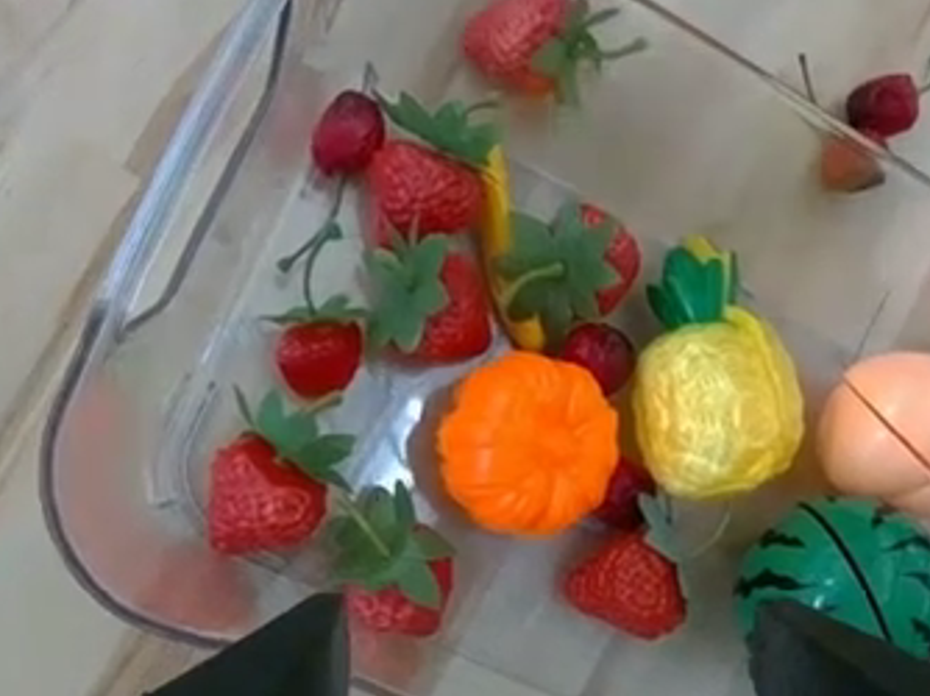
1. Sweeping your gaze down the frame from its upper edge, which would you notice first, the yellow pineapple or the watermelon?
the yellow pineapple
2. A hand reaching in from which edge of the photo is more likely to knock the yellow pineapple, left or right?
right
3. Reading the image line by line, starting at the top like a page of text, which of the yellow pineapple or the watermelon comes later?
the watermelon
